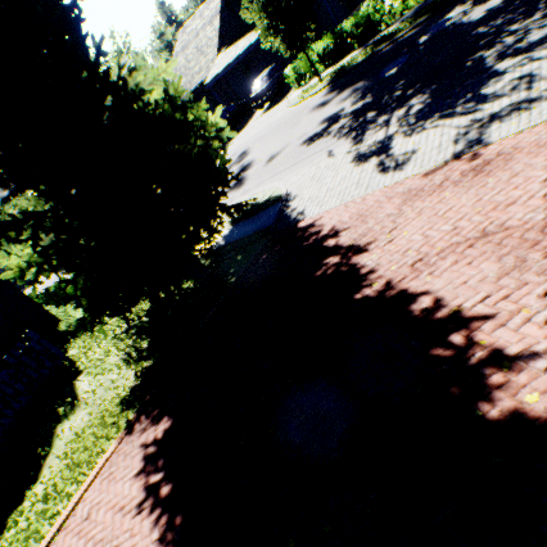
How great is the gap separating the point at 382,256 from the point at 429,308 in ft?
6.87

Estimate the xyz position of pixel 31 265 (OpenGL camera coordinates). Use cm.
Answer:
(-542, 12, -935)

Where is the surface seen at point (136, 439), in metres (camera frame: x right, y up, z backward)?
(-2.45, -3.01, -7.05)

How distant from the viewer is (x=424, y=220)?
24.6 feet

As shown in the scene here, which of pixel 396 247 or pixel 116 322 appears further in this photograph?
pixel 116 322

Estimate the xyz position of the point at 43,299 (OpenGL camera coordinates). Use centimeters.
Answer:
(-1180, -148, -2111)

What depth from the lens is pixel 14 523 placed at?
730 cm

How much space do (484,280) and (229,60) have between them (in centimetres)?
3257

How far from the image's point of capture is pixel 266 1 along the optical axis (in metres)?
21.0

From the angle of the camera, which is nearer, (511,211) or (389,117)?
(511,211)

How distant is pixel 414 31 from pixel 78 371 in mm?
18556

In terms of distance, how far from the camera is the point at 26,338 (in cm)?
1044

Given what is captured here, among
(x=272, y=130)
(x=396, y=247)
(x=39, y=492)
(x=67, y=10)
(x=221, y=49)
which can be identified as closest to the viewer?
(x=396, y=247)

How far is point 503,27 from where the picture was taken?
12429 millimetres

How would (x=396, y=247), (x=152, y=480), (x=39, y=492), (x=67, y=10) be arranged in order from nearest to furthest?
(x=152, y=480) < (x=396, y=247) < (x=39, y=492) < (x=67, y=10)

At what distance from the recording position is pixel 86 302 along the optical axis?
9.88 m

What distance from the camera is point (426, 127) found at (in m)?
10.7

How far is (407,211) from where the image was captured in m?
8.19

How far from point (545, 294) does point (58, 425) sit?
993cm

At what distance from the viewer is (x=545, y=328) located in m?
4.08

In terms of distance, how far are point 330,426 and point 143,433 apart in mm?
4065

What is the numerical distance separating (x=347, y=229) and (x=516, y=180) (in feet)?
11.1

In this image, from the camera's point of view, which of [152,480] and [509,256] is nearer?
[509,256]
